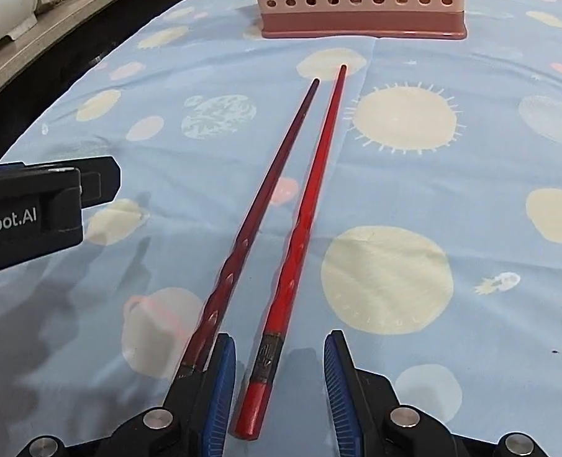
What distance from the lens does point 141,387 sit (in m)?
0.139

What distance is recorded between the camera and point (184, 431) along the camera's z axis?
73mm

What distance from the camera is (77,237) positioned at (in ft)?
0.296

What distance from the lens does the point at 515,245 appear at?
0.480 ft

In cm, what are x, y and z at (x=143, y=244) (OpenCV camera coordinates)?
(-7.1, 0.7, 18.9)

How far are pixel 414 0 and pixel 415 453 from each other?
317mm

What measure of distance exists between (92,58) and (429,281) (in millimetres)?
699

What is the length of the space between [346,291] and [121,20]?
71.8cm

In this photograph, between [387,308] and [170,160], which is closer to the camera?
[387,308]

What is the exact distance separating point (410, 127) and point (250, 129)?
96 millimetres

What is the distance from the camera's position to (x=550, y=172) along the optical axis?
0.547 feet

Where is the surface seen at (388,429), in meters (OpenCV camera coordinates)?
(0.023, 0.042, 0.071)

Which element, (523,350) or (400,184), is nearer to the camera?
(523,350)

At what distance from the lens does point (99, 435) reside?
0.127 metres

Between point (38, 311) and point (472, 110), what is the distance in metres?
0.275

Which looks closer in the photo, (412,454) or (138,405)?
(412,454)

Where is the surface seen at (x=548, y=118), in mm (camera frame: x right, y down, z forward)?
(167, -71, 192)

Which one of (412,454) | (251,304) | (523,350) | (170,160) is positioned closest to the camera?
(412,454)

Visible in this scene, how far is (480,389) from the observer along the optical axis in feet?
0.374

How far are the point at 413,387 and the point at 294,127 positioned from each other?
0.159 meters

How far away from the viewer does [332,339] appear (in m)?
0.112

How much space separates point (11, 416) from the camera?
0.448 feet

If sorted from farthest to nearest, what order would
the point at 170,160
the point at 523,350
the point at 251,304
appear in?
1. the point at 170,160
2. the point at 251,304
3. the point at 523,350
